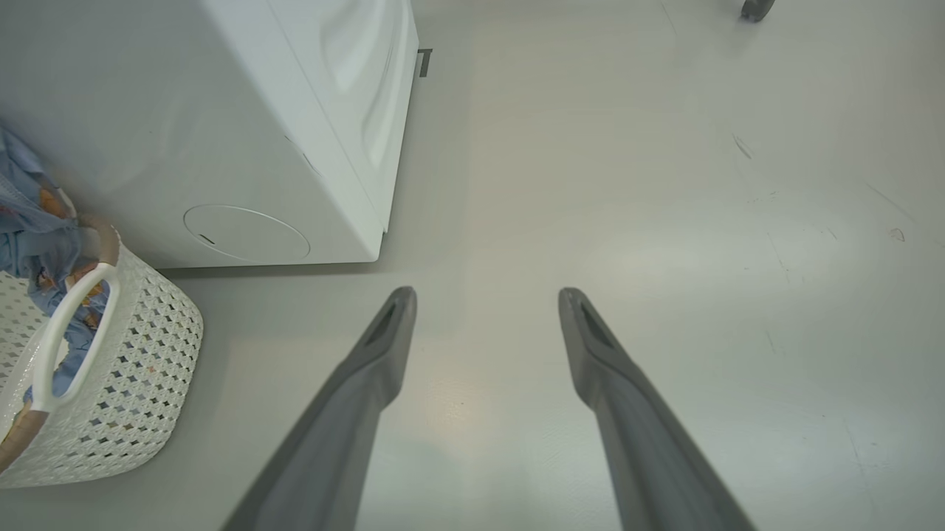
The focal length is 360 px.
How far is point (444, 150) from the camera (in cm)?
53.0
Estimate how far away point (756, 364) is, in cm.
33.8
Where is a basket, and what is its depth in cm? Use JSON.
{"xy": [90, 432], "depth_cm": 26.9}
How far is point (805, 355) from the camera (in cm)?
33.6
